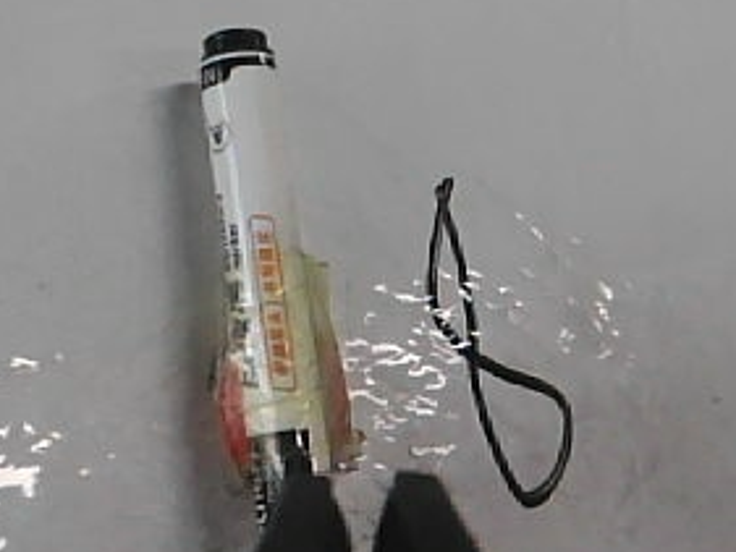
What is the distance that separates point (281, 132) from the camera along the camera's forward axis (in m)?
0.253

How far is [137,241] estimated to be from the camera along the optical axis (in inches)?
9.33

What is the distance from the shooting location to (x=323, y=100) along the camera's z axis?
0.896 ft

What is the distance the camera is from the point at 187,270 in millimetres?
243

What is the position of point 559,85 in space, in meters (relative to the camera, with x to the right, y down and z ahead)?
(0.048, -0.048, 0.324)

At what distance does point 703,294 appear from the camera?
0.349m

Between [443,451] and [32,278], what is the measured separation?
0.344 ft

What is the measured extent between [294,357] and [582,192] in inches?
4.30

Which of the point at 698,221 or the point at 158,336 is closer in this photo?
the point at 158,336

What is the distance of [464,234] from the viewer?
30.0cm

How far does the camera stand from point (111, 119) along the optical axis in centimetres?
23.7

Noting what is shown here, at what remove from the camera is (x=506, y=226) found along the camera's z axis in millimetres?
307

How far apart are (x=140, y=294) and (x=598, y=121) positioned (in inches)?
5.73

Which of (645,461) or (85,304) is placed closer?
(85,304)

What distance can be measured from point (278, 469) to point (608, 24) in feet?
0.534

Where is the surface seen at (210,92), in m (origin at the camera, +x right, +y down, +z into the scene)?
(-0.030, -0.035, 0.248)

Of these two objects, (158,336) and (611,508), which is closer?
(158,336)

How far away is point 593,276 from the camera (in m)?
0.323

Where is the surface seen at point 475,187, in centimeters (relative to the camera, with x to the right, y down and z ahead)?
(2.5, -2.1, 30.3)

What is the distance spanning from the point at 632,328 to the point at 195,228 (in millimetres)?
134
